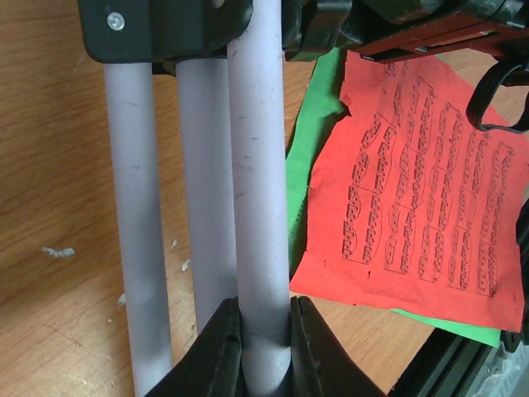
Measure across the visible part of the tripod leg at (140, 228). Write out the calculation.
Actual span ≈ 1.2 cm
Edge pixels: (119, 230), (161, 227)
Span in pixels = √((161 − 119)² + (230 − 227)²) = 42 px
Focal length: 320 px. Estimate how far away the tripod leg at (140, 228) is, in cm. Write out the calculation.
Depth = focal length × actual span ÷ span in pixels = 320 × 1.2 ÷ 42 = 9.1 cm
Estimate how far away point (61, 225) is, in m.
0.123
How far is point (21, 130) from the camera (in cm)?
11.6
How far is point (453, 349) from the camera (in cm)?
28.3
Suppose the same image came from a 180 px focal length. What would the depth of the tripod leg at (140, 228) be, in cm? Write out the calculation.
Depth = focal length × actual span ÷ span in pixels = 180 × 1.2 ÷ 42 = 5.1 cm
